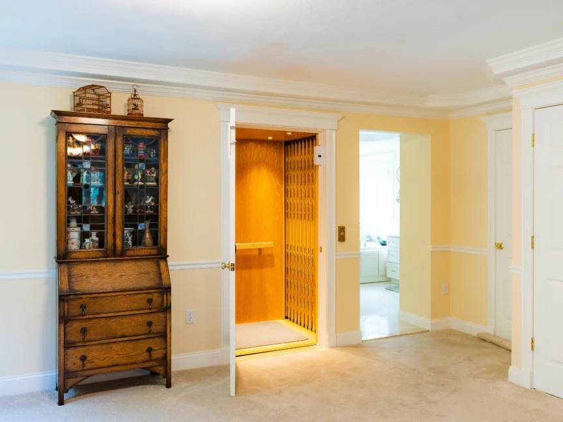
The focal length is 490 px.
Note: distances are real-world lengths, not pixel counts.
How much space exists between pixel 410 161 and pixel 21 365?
429 cm

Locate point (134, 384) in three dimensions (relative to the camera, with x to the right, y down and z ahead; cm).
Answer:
(-112, 132, 370)

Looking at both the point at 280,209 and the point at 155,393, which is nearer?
the point at 155,393

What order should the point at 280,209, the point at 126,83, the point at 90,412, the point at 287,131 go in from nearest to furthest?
the point at 90,412, the point at 126,83, the point at 287,131, the point at 280,209

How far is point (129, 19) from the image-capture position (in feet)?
9.18

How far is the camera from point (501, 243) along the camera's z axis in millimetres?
4883

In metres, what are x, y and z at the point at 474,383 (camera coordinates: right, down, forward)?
(1.49, 1.34, 3.75)

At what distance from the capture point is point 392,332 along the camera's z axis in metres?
5.23

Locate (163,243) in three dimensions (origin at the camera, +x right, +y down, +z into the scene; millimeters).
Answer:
(-905, 253, 3736)

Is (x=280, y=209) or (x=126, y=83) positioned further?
(x=280, y=209)

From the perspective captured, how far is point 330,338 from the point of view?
4695mm

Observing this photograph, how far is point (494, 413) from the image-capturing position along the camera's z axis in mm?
3232

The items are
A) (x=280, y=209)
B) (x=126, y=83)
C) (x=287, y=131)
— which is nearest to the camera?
(x=126, y=83)

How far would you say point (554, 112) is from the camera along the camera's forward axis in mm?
3488

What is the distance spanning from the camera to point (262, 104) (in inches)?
173

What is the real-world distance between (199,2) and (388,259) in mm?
6472

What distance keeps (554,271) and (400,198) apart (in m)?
2.37

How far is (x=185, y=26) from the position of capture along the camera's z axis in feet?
9.52

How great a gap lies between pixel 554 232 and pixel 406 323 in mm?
2413

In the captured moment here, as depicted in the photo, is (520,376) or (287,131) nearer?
(520,376)

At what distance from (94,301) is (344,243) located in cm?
240

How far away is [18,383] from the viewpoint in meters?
3.57

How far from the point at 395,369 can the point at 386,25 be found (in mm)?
2715
